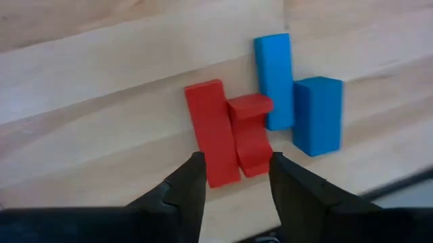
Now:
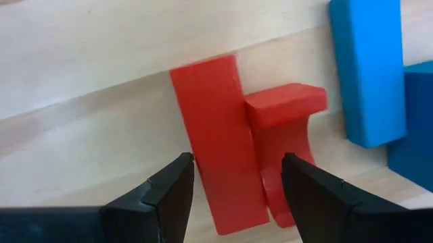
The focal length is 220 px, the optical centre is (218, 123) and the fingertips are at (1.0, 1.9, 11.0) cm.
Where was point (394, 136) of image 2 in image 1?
[289, 123]
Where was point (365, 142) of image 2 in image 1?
[269, 126]
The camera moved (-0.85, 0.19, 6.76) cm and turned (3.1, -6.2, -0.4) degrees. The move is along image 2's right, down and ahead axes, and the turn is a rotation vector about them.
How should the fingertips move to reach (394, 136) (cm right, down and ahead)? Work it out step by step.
Match in image 1: (289, 123)
Lens distortion: small
Corrected for the turn = (289, 123) rotated by (-3.1, 6.2, 0.4) degrees = (316, 136)
Parallax in x = 316 - 394 = -78 px
Pixels from centre = 316 - 218 = 98 px
Depth = (focal length × move right - pixels from centre × move ahead) / parallax = (220 × (-0.85) - 98 × 6.76) / (-78) = (-187 - 662.48) / (-78) = -849.48 / (-78) = 10.9 cm
Right of the camera = (x - centre x) × depth / focal length = (394 - 218) × 10.9 / 220 = 8.7 cm
Down from the camera = (y - centre y) × depth / focal length = (136 - 123) × 10.9 / 220 = 0.6 cm
Offset = (right, down, depth) - fingertips = (8.7, 0.6, 10.9) - (1.0, 1.9, 11.0) = (7.7, -1.3, -0.1) cm
Between the fingers? no
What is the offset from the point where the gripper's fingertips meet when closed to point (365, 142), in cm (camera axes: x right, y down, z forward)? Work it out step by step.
Match in image 1: (269, 126)
Lens distortion: small
Corrected for the turn = (269, 126) rotated by (-3.1, 6.2, 0.4) degrees = (295, 139)
Parallax in x = 295 - 365 = -70 px
Pixels from centre = 295 - 218 = 77 px
Depth = (focal length × move right - pixels from centre × move ahead) / parallax = (220 × (-0.85) - 77 × 6.76) / (-70) = (-187 - 520.52) / (-70) = -707.52 / (-70) = 10.1 cm
Right of the camera = (x - centre x) × depth / focal length = (365 - 218) × 10.1 / 220 = 6.7 cm
Down from the camera = (y - centre y) × depth / focal length = (142 - 123) × 10.1 / 220 = 0.9 cm
Offset = (right, down, depth) - fingertips = (6.7, 0.9, 10.1) - (1.0, 1.9, 11.0) = (5.7, -1.0, -0.9) cm
Between the fingers? no
